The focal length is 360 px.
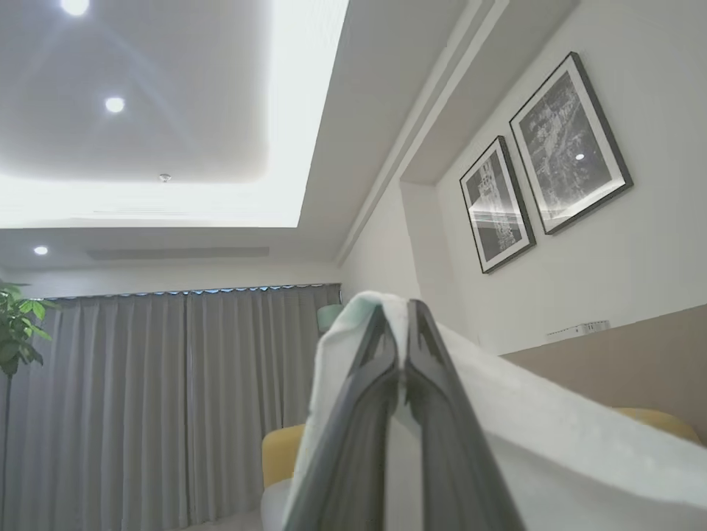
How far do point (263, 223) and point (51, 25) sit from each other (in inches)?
67.84

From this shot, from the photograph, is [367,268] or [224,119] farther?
[367,268]

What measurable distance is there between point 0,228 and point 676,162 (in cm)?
393.2

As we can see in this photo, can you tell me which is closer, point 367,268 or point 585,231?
point 585,231

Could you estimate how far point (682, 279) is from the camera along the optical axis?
0.966 meters

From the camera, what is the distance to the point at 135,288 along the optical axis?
11.578 ft

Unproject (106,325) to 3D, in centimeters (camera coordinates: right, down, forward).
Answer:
(-219.4, 54.1, 342.2)

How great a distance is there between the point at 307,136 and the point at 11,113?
63.18 inches

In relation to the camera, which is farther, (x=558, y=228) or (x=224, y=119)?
(x=224, y=119)

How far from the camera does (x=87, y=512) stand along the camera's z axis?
290.2cm

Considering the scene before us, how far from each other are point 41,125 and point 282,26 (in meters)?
1.551

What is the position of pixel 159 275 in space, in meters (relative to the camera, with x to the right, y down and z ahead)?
(-1.817, 0.098, 3.613)

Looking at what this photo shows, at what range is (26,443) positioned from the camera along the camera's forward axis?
2.976 meters

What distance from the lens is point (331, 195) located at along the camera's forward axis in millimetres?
2872

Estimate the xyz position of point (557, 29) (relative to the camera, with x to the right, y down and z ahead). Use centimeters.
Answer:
(84.7, -99.1, 141.8)

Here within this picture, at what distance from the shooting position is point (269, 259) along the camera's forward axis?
3.893 m

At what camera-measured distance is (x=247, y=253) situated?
367.8cm

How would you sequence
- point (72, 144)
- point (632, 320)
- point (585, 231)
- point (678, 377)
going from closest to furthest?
1. point (678, 377)
2. point (632, 320)
3. point (585, 231)
4. point (72, 144)

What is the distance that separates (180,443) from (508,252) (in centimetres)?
316.8

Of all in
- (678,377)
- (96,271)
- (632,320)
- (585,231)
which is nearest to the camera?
(678,377)

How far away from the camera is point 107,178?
8.930 feet

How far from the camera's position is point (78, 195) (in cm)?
286.0

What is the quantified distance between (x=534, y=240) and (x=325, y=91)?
4.301 feet
